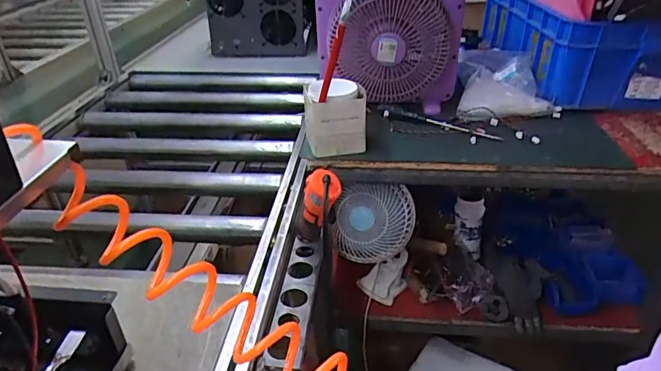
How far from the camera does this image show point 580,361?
110.3 centimetres

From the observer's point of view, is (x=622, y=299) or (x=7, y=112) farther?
(x=7, y=112)

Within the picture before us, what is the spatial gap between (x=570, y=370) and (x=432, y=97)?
709 mm

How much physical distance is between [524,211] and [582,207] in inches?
6.58

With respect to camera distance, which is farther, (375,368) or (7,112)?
(7,112)

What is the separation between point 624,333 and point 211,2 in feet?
4.405

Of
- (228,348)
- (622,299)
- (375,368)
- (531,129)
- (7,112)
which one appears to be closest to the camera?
(228,348)

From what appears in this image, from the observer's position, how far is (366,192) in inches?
38.45

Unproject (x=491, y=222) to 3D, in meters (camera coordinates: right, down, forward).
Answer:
(0.435, 0.101, 1.312)

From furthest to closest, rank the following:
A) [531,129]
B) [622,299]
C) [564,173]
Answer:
1. [622,299]
2. [531,129]
3. [564,173]

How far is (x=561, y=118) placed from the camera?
1.039 metres

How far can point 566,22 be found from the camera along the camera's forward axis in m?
0.950

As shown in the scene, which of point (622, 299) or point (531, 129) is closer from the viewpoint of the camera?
point (531, 129)

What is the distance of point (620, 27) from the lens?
0.948m

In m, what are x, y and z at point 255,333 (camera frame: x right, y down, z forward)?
(-0.095, 0.188, 0.613)

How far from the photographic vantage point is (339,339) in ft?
3.751

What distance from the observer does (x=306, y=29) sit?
1440 mm

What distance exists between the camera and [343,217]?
101.2 centimetres

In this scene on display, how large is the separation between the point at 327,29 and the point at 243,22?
505 millimetres

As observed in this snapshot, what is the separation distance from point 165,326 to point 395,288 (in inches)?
25.07

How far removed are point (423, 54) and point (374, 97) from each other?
132 mm

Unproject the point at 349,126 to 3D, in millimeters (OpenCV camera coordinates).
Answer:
(35, -108, 879)

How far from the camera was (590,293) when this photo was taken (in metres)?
1.110
